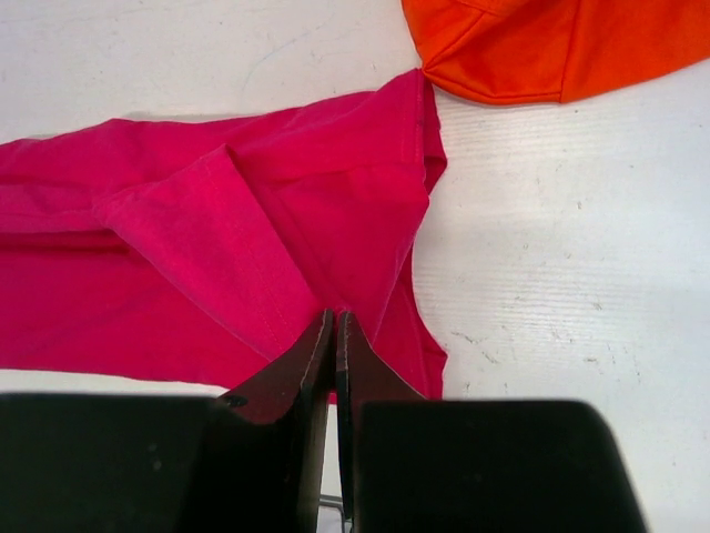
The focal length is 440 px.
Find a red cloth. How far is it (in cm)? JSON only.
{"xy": [171, 250], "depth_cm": 26.6}
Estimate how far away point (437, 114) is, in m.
0.282
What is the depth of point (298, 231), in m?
0.272
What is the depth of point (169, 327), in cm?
36.4
